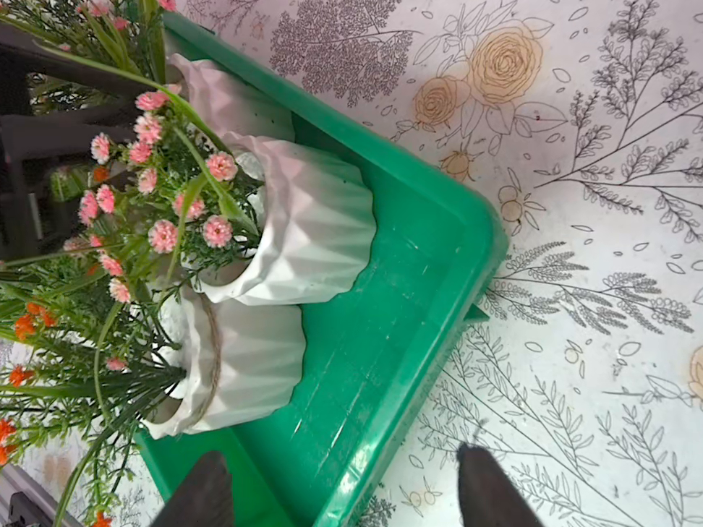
**Question:** What is the fingertip distance to the white pot located at (240, 353)?
**Answer:** 19.1 centimeters.

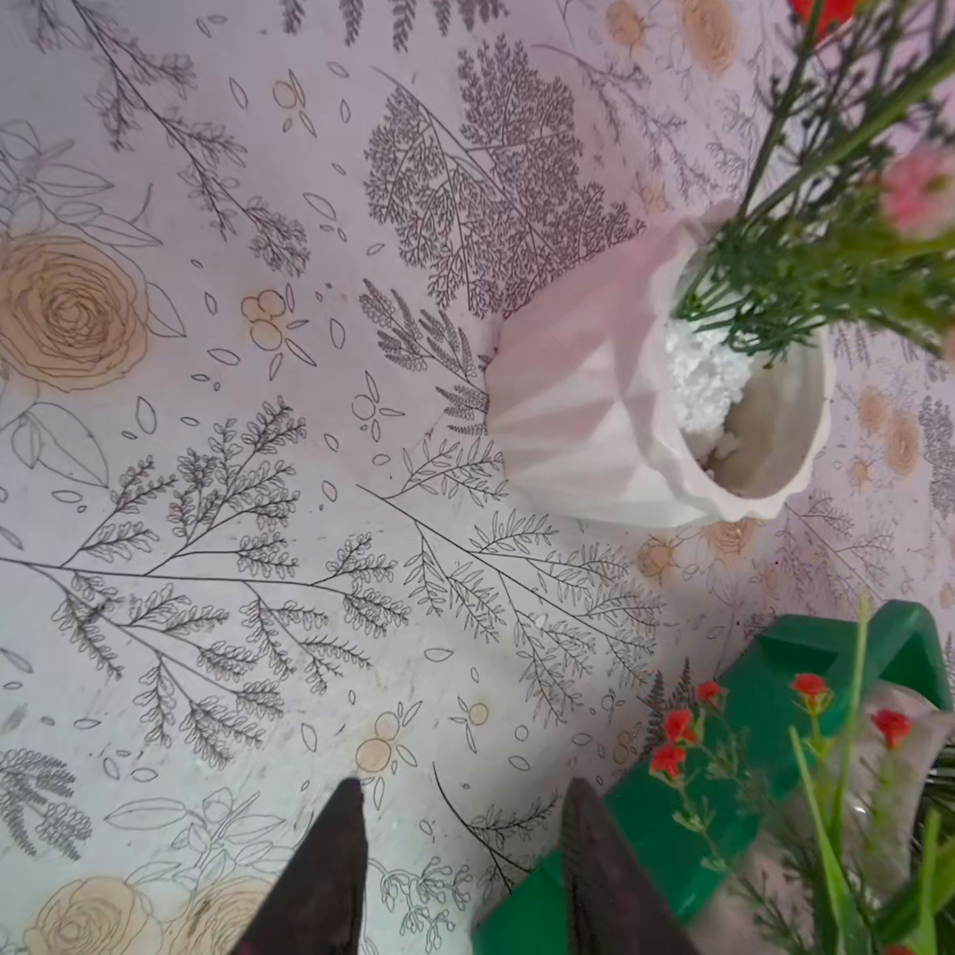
**Question:** What is the fingertip distance to the pot located at (586, 435)?
**Answer:** 9.6 centimeters.

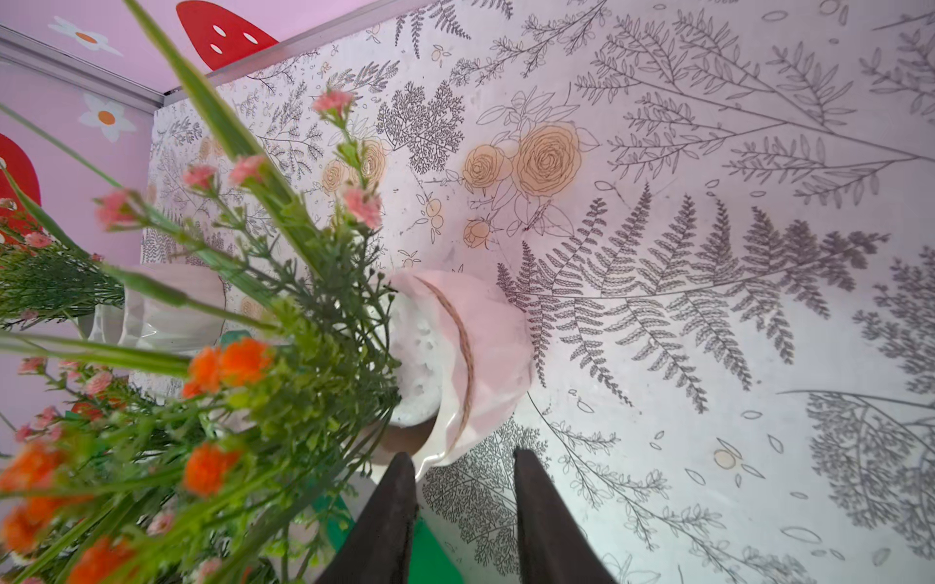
**Question:** What is the fingertip distance to the white pot located at (147, 325)?
**Answer:** 37.9 centimeters.

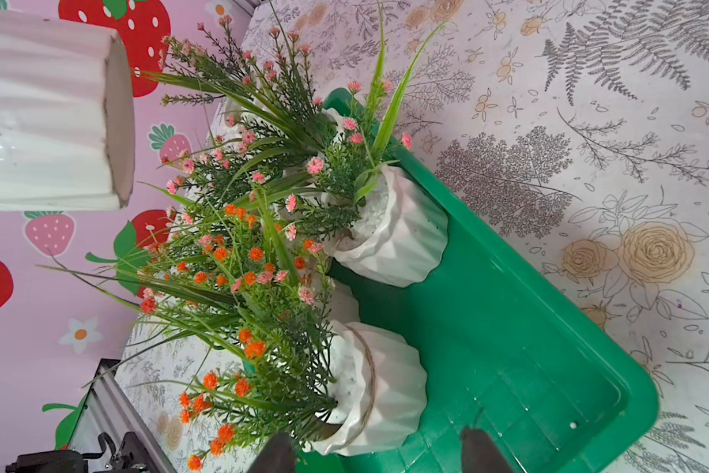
**Question:** What is the fingertip distance to the white pot located at (395, 256)?
**Answer:** 21.3 centimeters.

